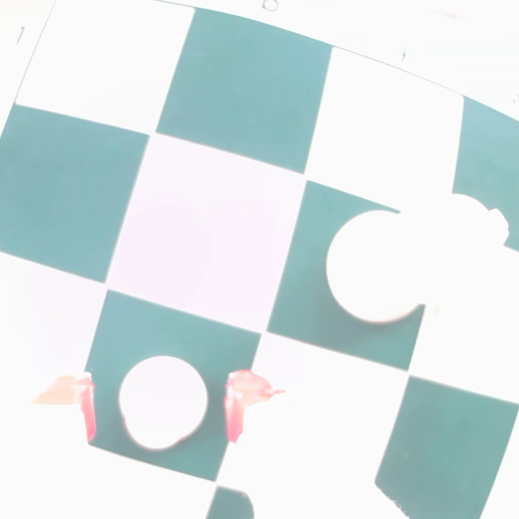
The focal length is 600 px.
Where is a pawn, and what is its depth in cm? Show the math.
Location: (163, 401)
Opposite edges: (124, 423), (201, 377)
Apparent span = √((201 − 124)² + (423 − 377)²) = 90 px
Real span ≈ 2.0 cm
Distance = focal length × real span / apparent span = 600 × 2.0 / 90 = 13.3 cm
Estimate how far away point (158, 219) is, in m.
0.139
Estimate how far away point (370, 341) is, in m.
0.134
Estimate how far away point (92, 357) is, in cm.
13.7
